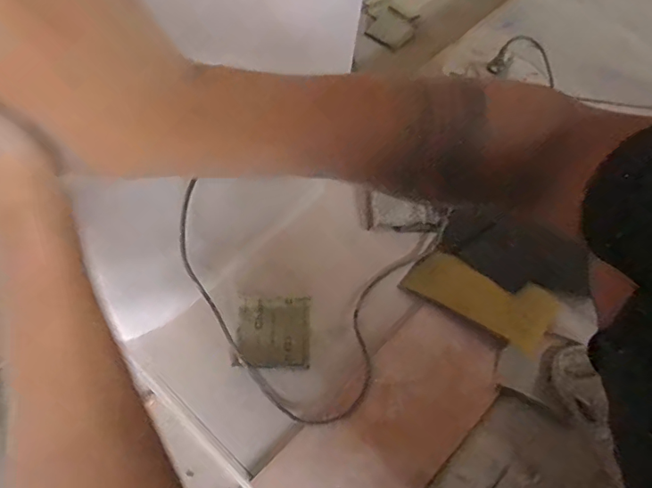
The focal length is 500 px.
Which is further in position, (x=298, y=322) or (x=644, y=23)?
(x=644, y=23)

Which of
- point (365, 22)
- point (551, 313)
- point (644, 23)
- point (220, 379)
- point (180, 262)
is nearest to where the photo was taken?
point (180, 262)

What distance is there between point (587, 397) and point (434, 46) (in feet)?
3.36

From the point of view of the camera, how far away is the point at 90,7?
228 millimetres

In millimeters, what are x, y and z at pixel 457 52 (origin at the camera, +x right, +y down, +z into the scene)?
(287, -422, 1107)

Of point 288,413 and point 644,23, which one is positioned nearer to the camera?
point 288,413

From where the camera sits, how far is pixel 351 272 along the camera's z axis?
867 millimetres

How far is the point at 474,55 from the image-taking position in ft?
3.54

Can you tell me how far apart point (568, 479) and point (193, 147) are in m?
0.67

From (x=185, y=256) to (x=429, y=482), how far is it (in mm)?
439

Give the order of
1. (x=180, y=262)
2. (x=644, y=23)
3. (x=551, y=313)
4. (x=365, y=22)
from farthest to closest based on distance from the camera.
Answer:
(x=365, y=22) > (x=644, y=23) > (x=551, y=313) > (x=180, y=262)

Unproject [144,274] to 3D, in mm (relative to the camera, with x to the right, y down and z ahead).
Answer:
(-229, 39, 613)

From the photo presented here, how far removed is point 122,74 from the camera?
0.23 m

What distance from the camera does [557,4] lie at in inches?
49.97

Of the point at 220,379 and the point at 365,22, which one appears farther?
the point at 365,22

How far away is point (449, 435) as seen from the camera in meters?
0.70

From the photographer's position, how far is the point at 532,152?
1.190ft

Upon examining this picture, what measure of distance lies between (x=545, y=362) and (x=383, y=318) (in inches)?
9.39

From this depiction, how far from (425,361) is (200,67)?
0.58 meters

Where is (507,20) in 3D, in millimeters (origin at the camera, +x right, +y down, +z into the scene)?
(443, -546, 1236)

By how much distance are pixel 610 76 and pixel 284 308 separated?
0.89 metres

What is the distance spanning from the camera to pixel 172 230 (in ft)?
1.96

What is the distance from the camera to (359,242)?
87.1 cm
